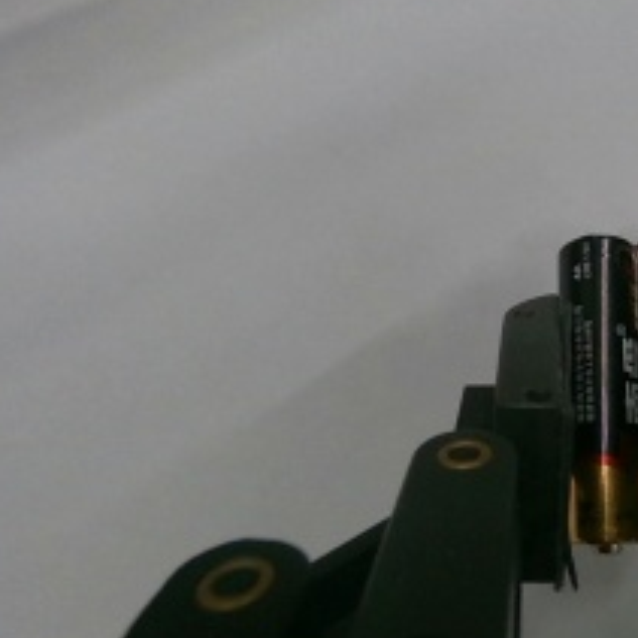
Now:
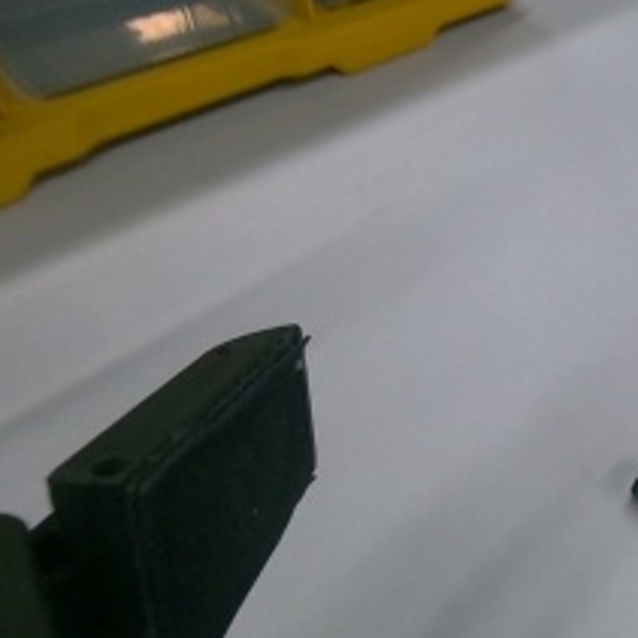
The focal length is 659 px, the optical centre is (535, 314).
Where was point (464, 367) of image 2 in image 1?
[421, 103]
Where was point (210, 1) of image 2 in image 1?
out of view
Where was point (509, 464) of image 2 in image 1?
[463, 227]
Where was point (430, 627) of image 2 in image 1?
[333, 412]
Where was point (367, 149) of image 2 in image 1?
out of view
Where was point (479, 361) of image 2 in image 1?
[442, 97]
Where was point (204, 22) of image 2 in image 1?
out of view
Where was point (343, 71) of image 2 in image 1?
out of view
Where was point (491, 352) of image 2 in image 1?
[460, 87]
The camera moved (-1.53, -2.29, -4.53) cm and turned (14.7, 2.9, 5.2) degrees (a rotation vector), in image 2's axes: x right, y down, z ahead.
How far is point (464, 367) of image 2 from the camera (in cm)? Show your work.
Match in image 1: (421, 103)
Lens distortion: small
Without the rotation = (421, 103) rotated by (-14.7, -2.9, -5.2) degrees = (382, 290)
Parallax in x = 382 - 464 = -82 px
Pixels from centre = 382 - 535 = -153 px
Depth = (focal length × move right - pixels from centre × move ahead) / parallax = (659 × (-1.53) - (-153) × (-4.53)) / (-82) = (-1008.27 - 693.09) / (-82) = -1701.36 / (-82) = 20.7 cm
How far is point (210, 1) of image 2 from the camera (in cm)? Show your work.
Match in image 1: out of view, so can't triangulate
Depth ≈ 25.6 cm
